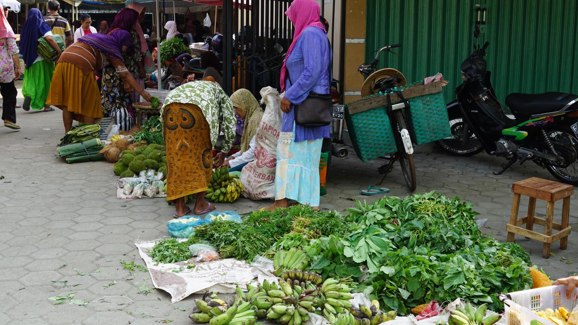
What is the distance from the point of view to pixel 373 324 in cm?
346

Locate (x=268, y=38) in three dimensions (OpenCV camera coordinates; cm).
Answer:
(-28, -165, 775)

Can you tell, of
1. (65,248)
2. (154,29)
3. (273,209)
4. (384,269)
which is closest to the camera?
(384,269)

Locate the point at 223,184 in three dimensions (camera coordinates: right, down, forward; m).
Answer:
(-0.70, 0.24, 6.21)

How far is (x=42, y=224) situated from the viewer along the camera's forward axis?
5.38 m

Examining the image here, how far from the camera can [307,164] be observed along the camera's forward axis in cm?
575

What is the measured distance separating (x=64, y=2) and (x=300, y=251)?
72.0 feet

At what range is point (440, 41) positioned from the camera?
8.55m

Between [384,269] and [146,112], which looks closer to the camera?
[384,269]

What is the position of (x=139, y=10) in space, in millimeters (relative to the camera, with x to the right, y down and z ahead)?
(-2237, -2275, 8703)

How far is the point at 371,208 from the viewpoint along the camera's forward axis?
473 centimetres

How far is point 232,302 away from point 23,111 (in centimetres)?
964

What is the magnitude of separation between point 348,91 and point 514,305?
18.0 ft

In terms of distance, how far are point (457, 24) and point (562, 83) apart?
191 cm

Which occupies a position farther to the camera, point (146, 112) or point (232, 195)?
point (146, 112)

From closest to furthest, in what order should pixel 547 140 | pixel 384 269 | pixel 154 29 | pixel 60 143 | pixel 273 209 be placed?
pixel 384 269
pixel 273 209
pixel 547 140
pixel 60 143
pixel 154 29

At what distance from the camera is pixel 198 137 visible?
5.40 metres

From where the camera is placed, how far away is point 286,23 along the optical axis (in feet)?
26.1

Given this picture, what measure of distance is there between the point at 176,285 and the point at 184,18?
54.2 feet

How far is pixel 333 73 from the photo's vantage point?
8406mm

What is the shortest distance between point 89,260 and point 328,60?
2848mm

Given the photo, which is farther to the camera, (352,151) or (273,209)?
(352,151)

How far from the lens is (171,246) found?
15.4 feet
